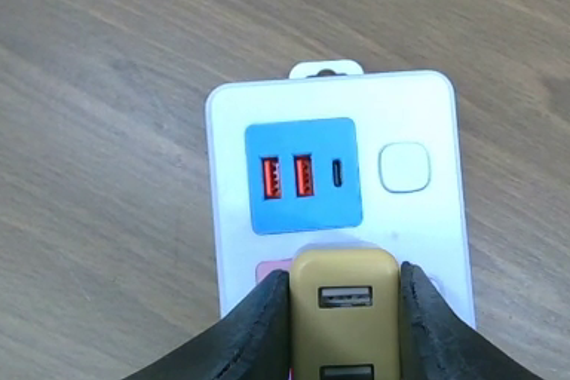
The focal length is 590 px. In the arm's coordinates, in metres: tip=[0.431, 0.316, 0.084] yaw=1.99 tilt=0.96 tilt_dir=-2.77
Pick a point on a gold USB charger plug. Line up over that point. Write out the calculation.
Gold USB charger plug: pixel (345, 336)
Where the gripper would land: (347, 281)
Error right in the picture ≈ -0.001 m
Error up in the picture ≈ -0.014 m
Picture right, in the arm's axes = (cos(yaw), sin(yaw)) = (cos(1.99), sin(1.99)) = (-0.407, 0.913)
Picture up, in the arm's axes = (-sin(yaw), cos(yaw)) = (-0.913, -0.407)
Move = error right × picture right + error up × picture up = -0.001 × (-0.407, 0.913) + (-0.014) × (-0.913, -0.407) = (0.013, 0.005) m
Goal = tip + move = (0.431, 0.316) + (0.013, 0.005) = (0.444, 0.321) m
Distance to move = √(0.013² + 0.005²) = 0.014 m
Lined up before moving (within 0.02 m)? 0.014 < 0.02, so yes
